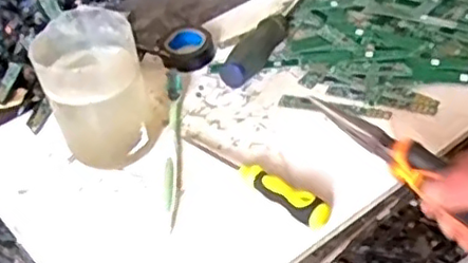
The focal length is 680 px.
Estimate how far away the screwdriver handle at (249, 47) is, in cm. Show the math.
Edges: (280, 14), (227, 86)
Actual span across the view ≈ 8.5 cm
Apparent span = sqrt((280 - 227)^2 + (86 - 14)^2) = 89 px
Depth = focal length * actual span / apparent span = 680 * 8.5 / 89 = 64.9 cm
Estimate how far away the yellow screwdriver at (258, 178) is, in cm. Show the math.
Edges: (186, 136), (325, 224)
Actual span across the view ≈ 13.2 cm
Apparent span = sqrt((325 - 186)^2 + (224 - 136)^2) = 165 px
Depth = focal length * actual span / apparent span = 680 * 13.2 / 165 = 54.4 cm
